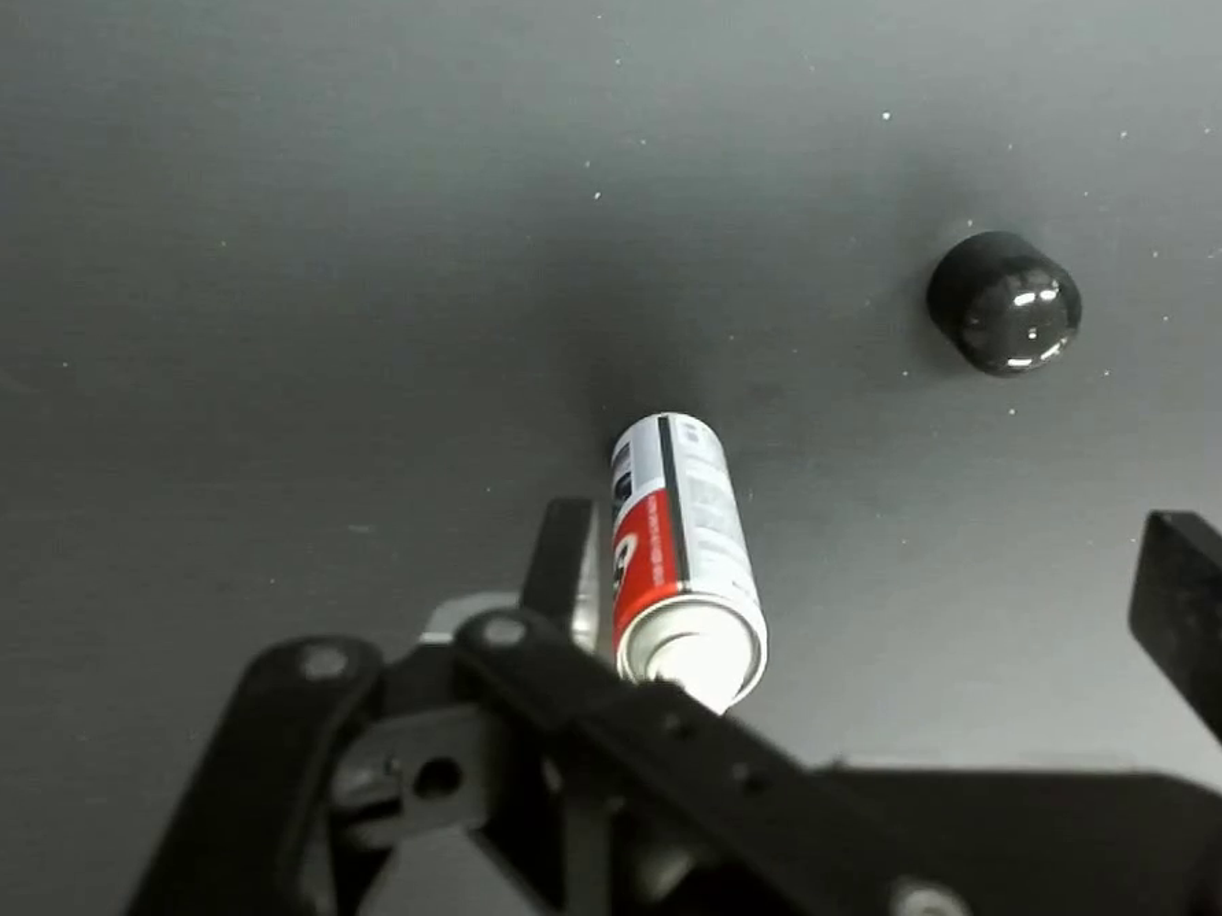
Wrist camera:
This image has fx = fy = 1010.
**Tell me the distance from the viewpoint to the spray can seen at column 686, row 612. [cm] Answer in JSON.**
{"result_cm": 33.4}

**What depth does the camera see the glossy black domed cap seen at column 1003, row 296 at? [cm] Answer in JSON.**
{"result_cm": 39.9}

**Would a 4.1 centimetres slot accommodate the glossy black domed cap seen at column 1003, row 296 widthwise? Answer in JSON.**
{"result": false}

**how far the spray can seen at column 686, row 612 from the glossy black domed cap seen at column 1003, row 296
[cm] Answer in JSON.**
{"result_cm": 18.2}

